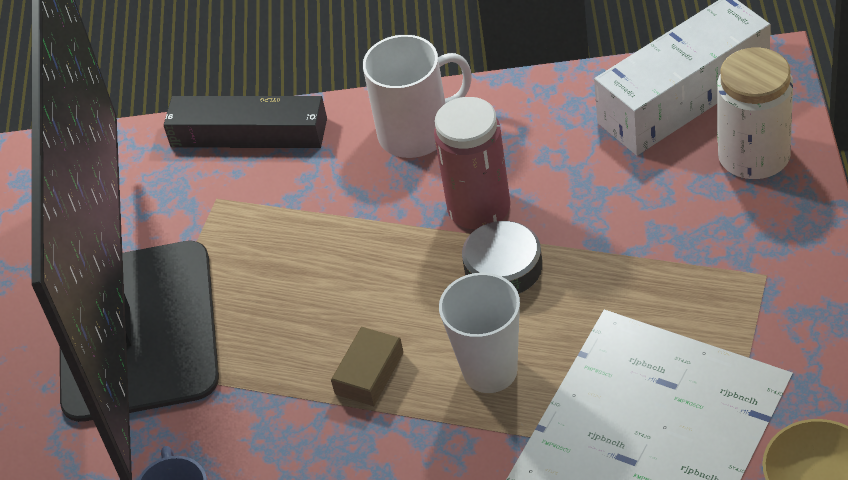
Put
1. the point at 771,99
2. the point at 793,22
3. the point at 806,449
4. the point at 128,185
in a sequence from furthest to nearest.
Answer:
the point at 793,22 → the point at 128,185 → the point at 771,99 → the point at 806,449

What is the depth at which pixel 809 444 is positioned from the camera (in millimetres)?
1817

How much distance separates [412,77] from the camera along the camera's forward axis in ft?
7.081

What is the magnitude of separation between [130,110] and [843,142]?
1.337 meters

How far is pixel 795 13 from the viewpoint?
3508mm

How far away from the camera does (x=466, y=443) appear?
187.8 centimetres

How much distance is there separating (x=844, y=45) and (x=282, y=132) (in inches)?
50.08

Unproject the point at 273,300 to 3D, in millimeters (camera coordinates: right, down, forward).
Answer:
(-164, 66, 2030)

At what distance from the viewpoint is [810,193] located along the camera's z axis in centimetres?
203.4

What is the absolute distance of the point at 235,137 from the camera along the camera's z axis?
2.174 meters

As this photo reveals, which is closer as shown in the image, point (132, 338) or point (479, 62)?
point (132, 338)

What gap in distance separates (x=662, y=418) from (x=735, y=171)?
33.2 centimetres

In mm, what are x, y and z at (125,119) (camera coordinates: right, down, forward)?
(-360, -145, 2243)

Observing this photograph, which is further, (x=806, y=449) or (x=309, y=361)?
(x=309, y=361)

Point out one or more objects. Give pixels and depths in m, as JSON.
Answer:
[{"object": "jar", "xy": [472, 162], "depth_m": 1.970}, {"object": "mug", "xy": [409, 103], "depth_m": 2.076}]

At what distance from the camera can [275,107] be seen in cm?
216.8

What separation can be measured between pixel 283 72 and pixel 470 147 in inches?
65.71

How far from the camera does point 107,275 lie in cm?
187.9
